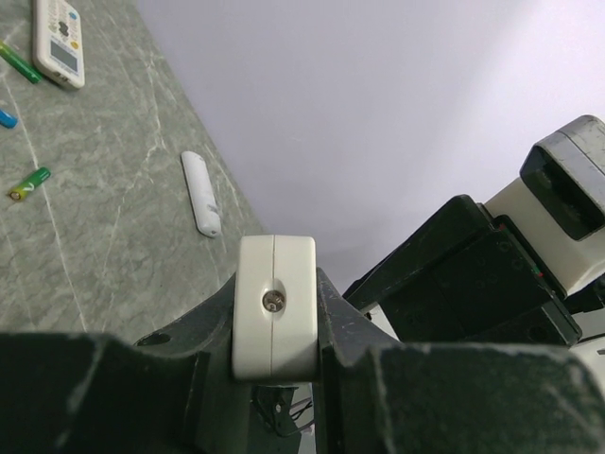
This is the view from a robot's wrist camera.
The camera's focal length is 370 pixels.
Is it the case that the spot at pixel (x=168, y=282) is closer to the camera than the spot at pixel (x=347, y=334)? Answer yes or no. No.
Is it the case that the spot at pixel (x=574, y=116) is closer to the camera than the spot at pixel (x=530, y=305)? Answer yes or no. No.
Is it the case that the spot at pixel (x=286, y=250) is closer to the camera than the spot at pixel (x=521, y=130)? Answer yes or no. Yes.
